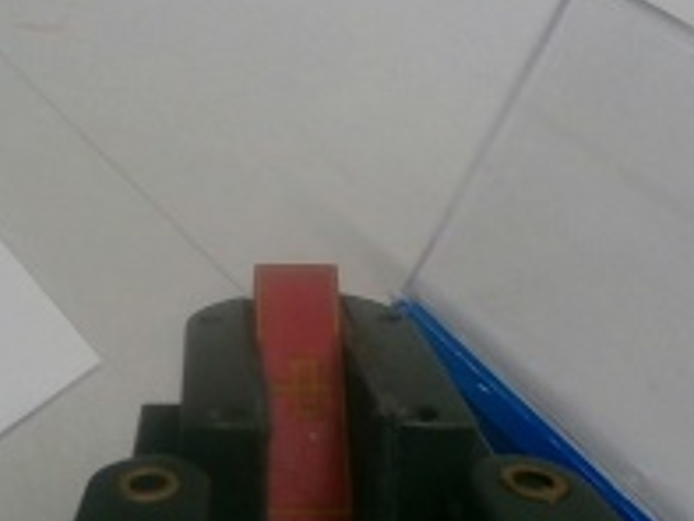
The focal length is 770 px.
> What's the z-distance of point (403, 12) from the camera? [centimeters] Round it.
30
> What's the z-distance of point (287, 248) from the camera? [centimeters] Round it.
23
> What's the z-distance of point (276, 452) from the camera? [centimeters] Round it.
9
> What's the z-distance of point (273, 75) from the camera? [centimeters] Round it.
27
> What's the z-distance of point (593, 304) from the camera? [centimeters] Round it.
22
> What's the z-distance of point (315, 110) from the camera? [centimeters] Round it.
26
